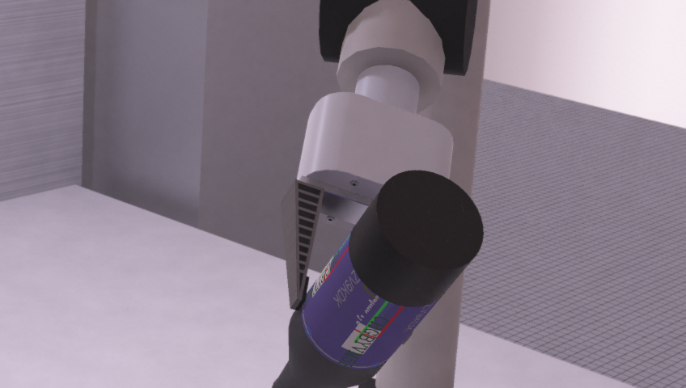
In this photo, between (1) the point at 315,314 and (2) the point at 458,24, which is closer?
(1) the point at 315,314

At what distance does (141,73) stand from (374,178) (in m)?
1.41

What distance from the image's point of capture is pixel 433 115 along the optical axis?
4.268 ft

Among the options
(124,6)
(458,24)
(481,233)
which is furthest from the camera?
(124,6)

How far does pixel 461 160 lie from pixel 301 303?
421 millimetres

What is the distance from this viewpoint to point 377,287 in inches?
33.48

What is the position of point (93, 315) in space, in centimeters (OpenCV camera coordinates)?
(-29.2, 14.2, 191.0)

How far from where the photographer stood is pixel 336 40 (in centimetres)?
105.8

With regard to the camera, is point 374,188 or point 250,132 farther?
point 250,132

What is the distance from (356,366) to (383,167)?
0.12 meters

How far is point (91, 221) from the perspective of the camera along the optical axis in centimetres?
223.7

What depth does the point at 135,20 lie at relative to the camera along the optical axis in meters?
2.31

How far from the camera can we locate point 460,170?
1.32 metres

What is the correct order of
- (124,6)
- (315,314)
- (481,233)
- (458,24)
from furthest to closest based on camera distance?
(124,6)
(458,24)
(315,314)
(481,233)

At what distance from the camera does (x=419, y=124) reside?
994mm

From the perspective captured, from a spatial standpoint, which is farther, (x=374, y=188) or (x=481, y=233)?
(x=374, y=188)

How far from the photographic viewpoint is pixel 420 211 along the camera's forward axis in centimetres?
84.3

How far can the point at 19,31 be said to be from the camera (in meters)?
2.25

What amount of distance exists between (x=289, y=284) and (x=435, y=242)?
0.13 meters

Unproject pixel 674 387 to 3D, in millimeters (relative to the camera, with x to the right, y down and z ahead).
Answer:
(759, 444, 3748)

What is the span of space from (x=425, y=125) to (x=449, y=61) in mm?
76

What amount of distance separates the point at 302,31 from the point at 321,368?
149.0 cm

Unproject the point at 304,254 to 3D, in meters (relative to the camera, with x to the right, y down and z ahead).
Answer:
(-0.022, 0.034, 0.935)
